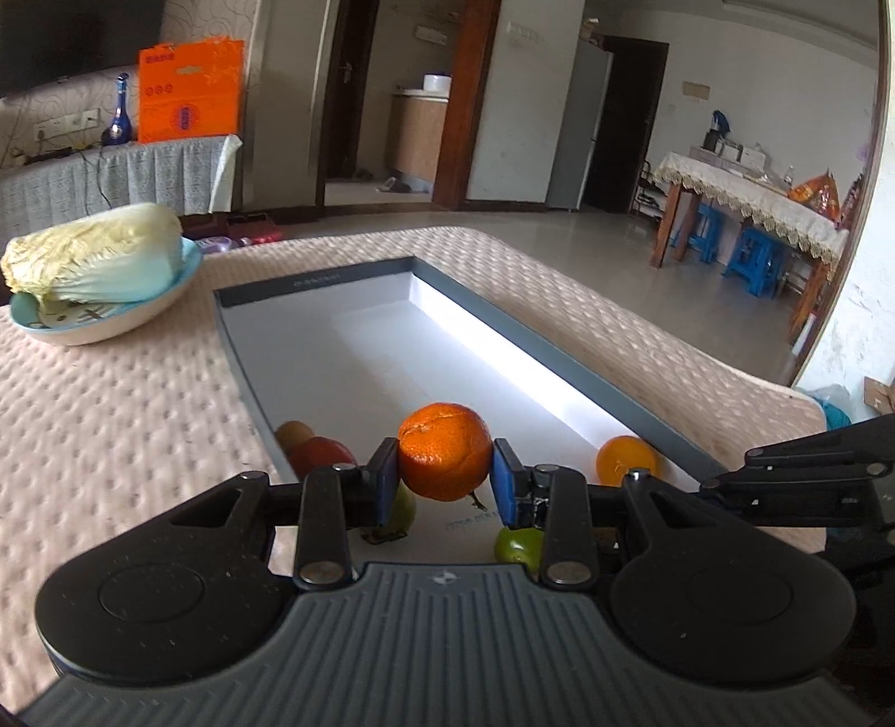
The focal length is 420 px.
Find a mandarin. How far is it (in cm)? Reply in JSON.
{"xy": [445, 451], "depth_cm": 14.0}
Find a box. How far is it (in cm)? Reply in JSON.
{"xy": [533, 340], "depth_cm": 27.1}
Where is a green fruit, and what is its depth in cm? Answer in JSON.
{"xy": [518, 546], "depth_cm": 15.5}
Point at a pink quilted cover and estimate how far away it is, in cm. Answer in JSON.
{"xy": [112, 403], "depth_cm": 20.3}
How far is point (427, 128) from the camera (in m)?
2.848
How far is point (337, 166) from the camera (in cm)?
315.0
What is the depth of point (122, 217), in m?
0.260
